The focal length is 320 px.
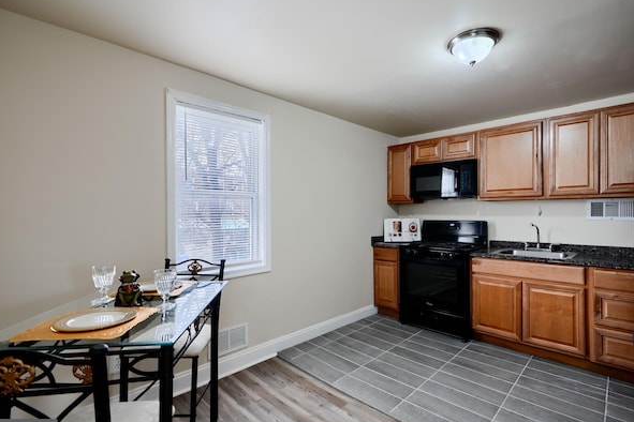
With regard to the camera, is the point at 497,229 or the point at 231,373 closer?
the point at 231,373

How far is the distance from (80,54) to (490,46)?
97.3 inches

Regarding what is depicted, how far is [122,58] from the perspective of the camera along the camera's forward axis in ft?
6.98

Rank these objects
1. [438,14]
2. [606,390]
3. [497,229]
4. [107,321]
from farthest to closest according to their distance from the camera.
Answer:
[497,229] > [606,390] > [438,14] > [107,321]

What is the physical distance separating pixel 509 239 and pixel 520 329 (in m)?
1.04

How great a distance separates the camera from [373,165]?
4066 millimetres

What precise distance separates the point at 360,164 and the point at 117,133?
2.56 m

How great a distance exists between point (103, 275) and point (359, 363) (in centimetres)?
208

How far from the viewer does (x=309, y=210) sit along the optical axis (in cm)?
328

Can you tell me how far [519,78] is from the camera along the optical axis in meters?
2.43

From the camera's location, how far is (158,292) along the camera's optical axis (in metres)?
1.66

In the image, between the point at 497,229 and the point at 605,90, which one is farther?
the point at 497,229

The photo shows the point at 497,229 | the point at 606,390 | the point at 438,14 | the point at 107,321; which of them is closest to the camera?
the point at 107,321

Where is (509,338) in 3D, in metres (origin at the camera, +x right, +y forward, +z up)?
(1.81, 2.92, -1.21)

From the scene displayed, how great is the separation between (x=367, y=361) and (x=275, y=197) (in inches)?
66.3

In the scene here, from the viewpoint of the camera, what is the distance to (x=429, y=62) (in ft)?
7.29

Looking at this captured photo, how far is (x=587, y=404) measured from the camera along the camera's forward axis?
6.82 feet

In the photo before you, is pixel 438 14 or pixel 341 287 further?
pixel 341 287

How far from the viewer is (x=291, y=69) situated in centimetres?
238

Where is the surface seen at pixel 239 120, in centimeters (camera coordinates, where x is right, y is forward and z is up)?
(-66, 275, 77)

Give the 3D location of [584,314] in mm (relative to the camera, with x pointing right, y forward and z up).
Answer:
(2178, 2514, -844)

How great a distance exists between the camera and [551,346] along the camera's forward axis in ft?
8.76

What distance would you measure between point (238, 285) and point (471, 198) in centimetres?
283
